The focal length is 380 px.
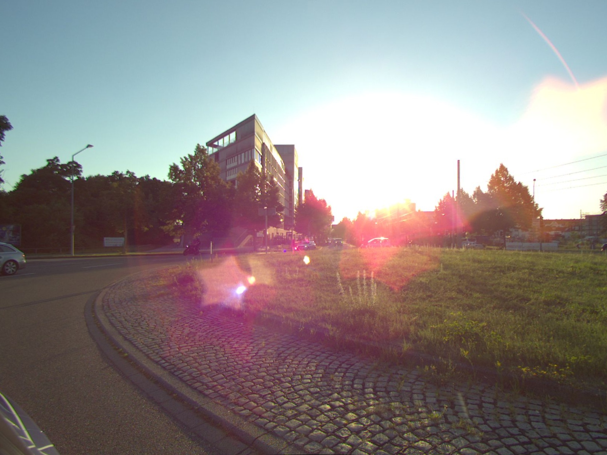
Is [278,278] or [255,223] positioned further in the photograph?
[255,223]

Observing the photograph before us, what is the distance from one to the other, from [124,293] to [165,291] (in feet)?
3.19

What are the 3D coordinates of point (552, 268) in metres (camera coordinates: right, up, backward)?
(7.54, -1.20, -11.21)

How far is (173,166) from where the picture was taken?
1875 inches

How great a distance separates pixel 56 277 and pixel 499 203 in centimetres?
6862

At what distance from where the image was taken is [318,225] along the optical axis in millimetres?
79263

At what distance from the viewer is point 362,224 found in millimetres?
79401

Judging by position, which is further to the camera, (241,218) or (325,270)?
(241,218)

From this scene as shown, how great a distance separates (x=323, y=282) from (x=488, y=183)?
230ft

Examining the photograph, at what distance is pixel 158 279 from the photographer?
1284 centimetres

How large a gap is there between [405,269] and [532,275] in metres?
3.72

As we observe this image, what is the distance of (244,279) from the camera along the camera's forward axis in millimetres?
10549

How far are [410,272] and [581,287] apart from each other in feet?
14.6

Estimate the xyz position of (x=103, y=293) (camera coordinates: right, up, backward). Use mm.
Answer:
(-5225, -1672, -10056)

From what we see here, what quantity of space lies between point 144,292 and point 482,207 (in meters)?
69.4

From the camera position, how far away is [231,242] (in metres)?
76.1

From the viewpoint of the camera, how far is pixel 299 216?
7919 centimetres

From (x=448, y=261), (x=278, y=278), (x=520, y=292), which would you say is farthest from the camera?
(x=448, y=261)

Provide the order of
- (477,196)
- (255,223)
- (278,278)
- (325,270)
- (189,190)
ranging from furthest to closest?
(477,196), (255,223), (189,190), (325,270), (278,278)

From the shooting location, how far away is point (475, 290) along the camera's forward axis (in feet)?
25.8

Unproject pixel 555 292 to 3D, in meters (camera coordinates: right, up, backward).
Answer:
(5.01, -1.25, -7.38)

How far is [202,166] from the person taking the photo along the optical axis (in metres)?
47.6

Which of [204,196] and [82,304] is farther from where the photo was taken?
[204,196]
